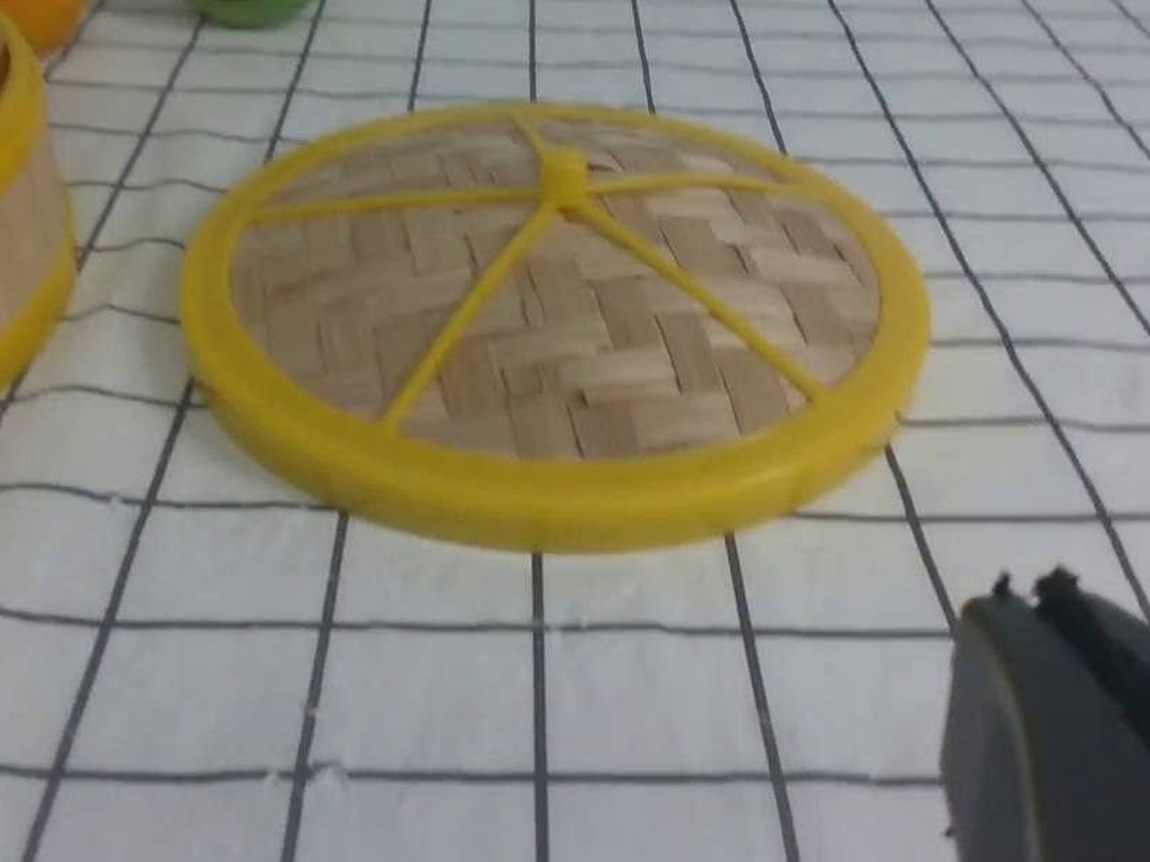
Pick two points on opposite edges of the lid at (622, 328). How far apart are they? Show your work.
Physical size ≈ 21.0 cm
Edges: (184, 328), (929, 328)
Size in pixels = 929 - 184 = 745 px
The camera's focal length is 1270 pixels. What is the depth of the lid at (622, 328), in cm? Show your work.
Depth = focal length * physical size / size in pixels = 1270 * 21.0 / 745 = 35.8 cm
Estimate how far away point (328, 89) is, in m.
0.523
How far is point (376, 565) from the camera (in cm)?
30.6
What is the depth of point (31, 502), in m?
0.318
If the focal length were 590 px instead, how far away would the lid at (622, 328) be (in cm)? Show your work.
Depth = focal length * physical size / size in pixels = 590 * 21.0 / 745 = 16.6 cm
